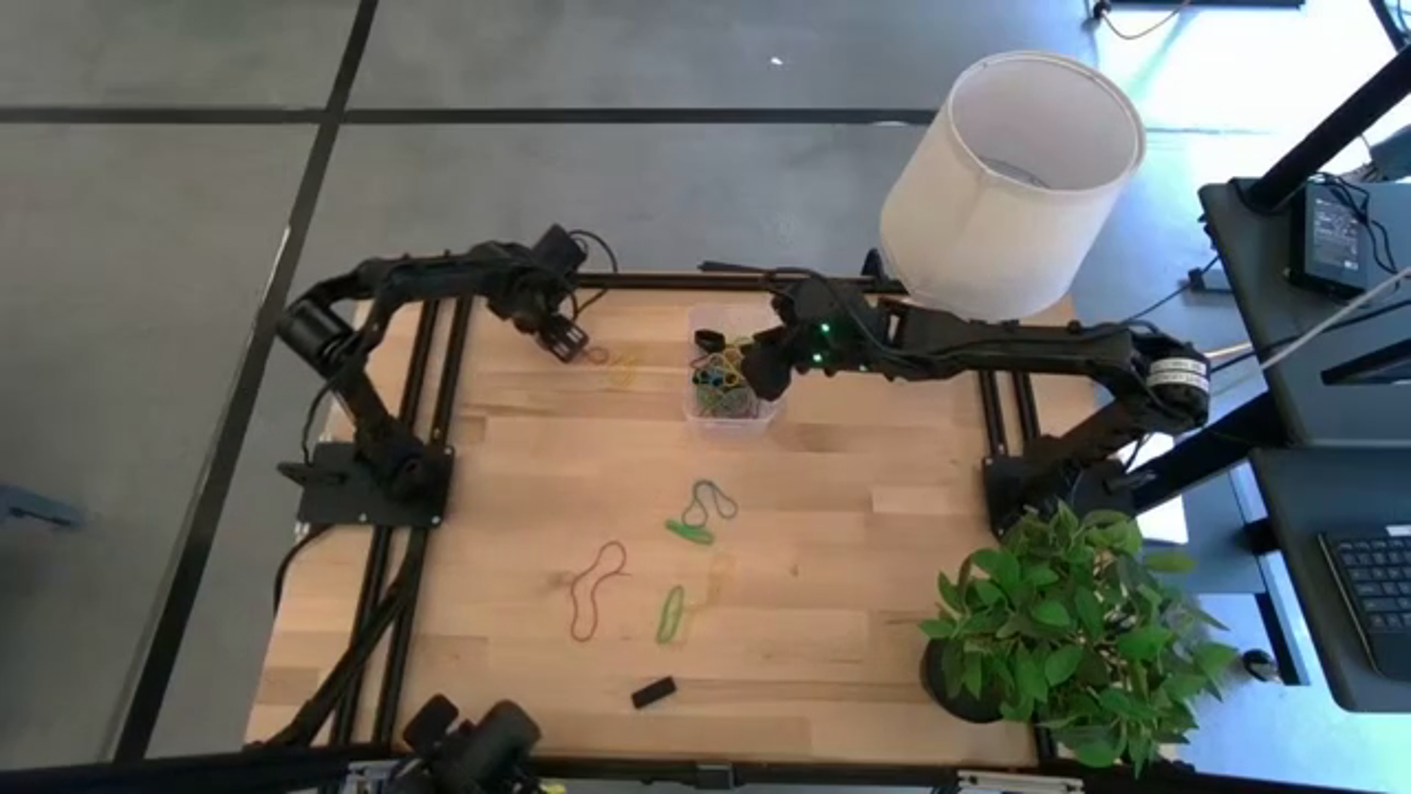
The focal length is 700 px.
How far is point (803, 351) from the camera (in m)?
0.86
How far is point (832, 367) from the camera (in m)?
0.85
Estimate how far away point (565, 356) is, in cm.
105.0
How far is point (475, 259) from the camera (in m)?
0.86
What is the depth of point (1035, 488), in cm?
92.4
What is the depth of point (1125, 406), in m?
0.69
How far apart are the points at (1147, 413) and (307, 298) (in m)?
0.85
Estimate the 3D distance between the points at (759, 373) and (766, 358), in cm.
2.0
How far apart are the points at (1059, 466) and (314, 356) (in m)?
0.86
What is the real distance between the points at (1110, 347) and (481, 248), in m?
0.71
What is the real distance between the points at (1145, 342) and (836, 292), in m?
0.31
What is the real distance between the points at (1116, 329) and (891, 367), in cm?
21.5
